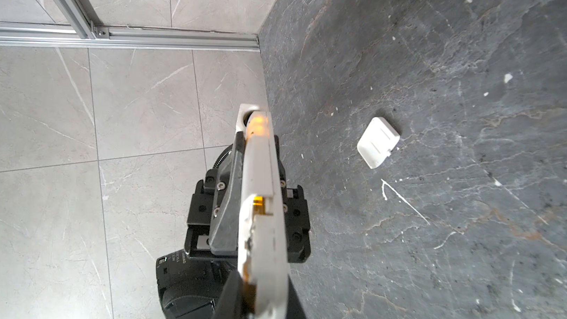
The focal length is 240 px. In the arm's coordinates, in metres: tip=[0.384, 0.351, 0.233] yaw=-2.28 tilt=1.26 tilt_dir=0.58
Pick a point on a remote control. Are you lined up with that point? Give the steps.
Remote control: pixel (260, 192)
Spot straight below the gripper: (553, 203)
Offset right in the picture ≈ -0.006 m
Offset up in the picture ≈ 0.033 m
Picture right, in the arm's axes = (cos(yaw), sin(yaw)) = (cos(-2.28), sin(-2.28)) = (-0.651, -0.759)
Picture up, in the arm's axes = (-sin(yaw), cos(yaw)) = (0.759, -0.651)
Move = offset right × picture right + offset up × picture up = -0.006 × (-0.651, -0.759) + 0.033 × (0.759, -0.651) = (0.029, -0.017) m
Target = tip + move = (0.384, 0.351) + (0.029, -0.017) = (0.413, 0.334) m
Distance to move = √(0.029² + (-0.017)²) = 0.034 m
Lined up (within 0.02 m)? 0.034 ≥ 0.02, so no
